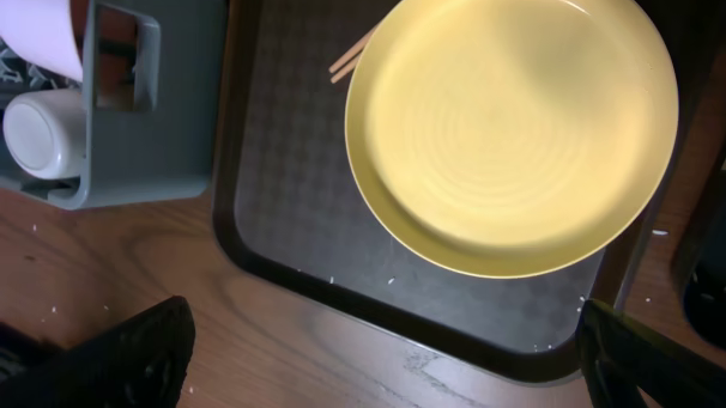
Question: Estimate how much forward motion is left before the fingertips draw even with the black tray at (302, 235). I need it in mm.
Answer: Something like 191 mm.

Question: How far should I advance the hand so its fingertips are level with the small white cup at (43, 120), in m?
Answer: 0.164 m.

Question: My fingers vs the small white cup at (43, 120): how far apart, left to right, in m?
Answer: Looks like 0.211 m left.

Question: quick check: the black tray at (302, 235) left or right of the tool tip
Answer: Going by the photo, left.

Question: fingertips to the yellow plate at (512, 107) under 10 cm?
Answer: no

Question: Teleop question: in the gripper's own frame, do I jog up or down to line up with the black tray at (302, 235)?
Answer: Move down.

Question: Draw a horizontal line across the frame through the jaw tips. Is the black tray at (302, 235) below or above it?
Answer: In the frame, the black tray at (302, 235) is above the jaw tips.

